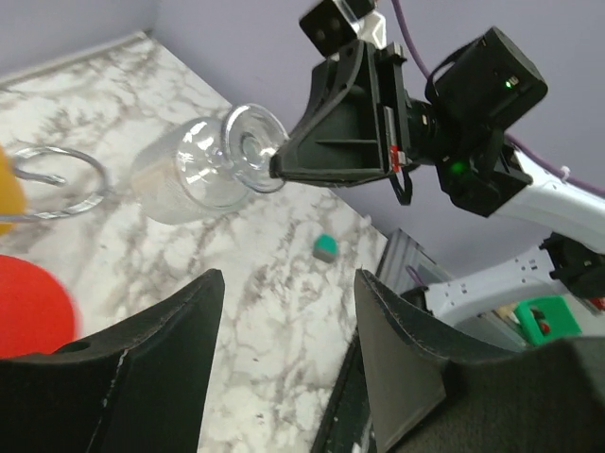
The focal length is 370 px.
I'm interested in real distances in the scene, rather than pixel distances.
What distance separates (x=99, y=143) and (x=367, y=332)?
2.077 ft

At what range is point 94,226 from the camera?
53.5 cm

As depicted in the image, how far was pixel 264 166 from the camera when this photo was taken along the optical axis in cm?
22.8

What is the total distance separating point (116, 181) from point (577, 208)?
62.7 cm

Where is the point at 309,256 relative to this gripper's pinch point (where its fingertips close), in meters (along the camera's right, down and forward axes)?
(0.015, 0.031, 0.589)

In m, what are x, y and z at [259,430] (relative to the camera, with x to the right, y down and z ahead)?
(-0.065, 0.280, 0.515)

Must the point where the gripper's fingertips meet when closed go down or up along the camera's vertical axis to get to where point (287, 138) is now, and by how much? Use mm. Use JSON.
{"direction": "up", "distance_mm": 81}

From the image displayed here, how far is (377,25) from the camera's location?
295mm

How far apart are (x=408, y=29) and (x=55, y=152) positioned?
2.040 ft

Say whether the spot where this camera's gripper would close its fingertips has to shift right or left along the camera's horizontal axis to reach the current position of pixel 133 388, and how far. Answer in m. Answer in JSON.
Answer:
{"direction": "left", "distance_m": 0.026}

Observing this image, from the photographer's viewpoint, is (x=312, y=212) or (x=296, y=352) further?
(x=312, y=212)

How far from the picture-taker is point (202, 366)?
118 mm

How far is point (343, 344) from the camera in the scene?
0.672 metres

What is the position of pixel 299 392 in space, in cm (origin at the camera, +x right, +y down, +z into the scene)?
(-1.0, 25.3, 57.9)

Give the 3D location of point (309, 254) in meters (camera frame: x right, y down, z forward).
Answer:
(0.008, 0.046, 0.740)

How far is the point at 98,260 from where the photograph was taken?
0.515m

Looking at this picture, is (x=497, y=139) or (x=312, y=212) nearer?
(x=497, y=139)

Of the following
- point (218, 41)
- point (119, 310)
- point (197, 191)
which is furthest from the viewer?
point (218, 41)

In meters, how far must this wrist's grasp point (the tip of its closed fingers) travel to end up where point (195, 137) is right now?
0.132

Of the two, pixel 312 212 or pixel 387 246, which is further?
pixel 387 246

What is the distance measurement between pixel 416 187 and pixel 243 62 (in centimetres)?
48.0

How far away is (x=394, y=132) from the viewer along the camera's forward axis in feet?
0.892

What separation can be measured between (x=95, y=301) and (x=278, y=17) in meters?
0.614

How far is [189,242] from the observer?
60.8cm

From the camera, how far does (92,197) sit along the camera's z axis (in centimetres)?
55.3

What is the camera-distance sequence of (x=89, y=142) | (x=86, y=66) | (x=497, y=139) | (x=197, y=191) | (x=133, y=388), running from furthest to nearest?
(x=86, y=66) > (x=89, y=142) > (x=497, y=139) > (x=197, y=191) > (x=133, y=388)

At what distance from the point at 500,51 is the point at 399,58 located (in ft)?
0.248
